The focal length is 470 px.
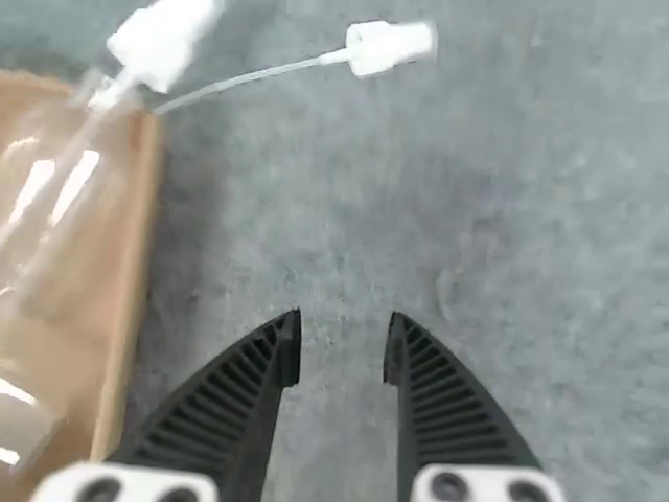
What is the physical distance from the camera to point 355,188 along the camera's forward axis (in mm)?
237

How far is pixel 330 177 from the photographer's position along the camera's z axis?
0.772 ft

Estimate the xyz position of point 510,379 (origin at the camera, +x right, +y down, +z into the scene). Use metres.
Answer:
(0.086, 0.065, 0.242)

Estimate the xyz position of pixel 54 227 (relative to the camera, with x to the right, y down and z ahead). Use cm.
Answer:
(-13.0, -1.1, 21.3)

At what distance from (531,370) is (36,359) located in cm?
23.6

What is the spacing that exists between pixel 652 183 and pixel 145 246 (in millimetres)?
265

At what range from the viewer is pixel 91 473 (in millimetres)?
73

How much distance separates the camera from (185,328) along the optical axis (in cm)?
22.2

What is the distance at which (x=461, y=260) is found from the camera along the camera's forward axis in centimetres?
24.1

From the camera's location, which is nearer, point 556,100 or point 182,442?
point 182,442

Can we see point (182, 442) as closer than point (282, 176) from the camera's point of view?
Yes

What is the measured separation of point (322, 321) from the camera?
0.754 feet

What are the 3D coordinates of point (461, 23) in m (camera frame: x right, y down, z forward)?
(0.063, -0.122, 0.253)

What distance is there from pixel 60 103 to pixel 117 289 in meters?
0.089

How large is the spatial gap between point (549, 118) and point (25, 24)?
0.264 m

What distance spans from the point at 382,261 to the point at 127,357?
0.124m

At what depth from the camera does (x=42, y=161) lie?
213 mm

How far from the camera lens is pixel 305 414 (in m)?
0.226

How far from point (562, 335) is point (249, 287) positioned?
163 mm

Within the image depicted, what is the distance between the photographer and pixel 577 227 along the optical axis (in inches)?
9.89

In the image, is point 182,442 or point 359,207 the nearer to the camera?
point 182,442
